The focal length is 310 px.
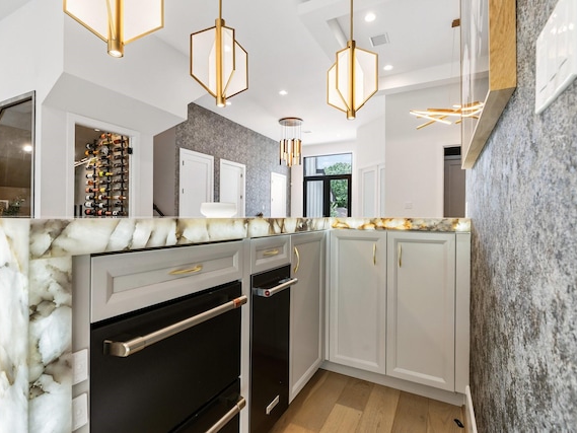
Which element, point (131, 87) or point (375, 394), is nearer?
point (375, 394)

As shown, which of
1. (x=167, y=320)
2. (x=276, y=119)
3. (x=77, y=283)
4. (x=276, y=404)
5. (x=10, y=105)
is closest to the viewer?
(x=77, y=283)

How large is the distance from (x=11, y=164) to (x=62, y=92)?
1089mm

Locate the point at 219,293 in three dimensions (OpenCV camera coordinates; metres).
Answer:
(-0.23, 0.26, 1.02)

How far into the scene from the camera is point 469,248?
1635 mm

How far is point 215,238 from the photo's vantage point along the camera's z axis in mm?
993

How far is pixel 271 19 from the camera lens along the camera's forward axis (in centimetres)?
310

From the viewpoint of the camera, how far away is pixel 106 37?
1354mm

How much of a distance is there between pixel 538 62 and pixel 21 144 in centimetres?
393

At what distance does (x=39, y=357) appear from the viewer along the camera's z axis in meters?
0.56

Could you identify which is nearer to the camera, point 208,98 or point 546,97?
point 546,97

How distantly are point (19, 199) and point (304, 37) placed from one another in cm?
342

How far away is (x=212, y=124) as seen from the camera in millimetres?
5571

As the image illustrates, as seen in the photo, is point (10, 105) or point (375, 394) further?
point (10, 105)

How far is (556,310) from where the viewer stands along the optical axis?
414mm

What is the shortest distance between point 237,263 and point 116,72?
283 centimetres

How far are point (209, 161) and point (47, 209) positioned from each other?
9.86ft

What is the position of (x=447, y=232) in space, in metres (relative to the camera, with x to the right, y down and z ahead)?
(0.85, 0.09, 1.68)

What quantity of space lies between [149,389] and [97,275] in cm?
34

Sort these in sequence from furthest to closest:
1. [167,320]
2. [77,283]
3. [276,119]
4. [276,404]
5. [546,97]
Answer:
[276,119] > [276,404] > [167,320] > [77,283] > [546,97]

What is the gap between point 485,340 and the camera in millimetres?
1032

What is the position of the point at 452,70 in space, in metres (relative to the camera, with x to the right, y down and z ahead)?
(2.07, -1.84, 3.95)

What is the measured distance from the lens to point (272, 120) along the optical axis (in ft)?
20.6
